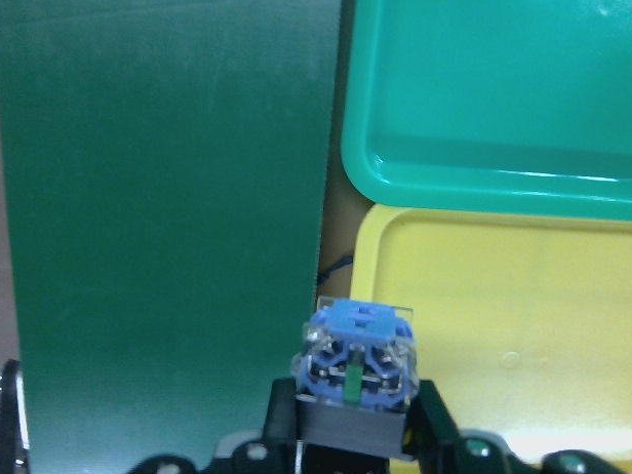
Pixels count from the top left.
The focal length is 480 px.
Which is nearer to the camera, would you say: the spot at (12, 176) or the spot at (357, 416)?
spot at (357, 416)

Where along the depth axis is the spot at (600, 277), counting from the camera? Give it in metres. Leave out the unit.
0.351

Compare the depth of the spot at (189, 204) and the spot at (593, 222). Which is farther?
spot at (593, 222)

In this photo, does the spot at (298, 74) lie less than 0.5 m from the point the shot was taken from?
yes

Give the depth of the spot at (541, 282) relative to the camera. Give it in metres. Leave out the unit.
0.346

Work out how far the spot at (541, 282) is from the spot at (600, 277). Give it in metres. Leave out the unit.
0.047

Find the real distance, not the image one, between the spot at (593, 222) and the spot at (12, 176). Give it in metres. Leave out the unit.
0.357

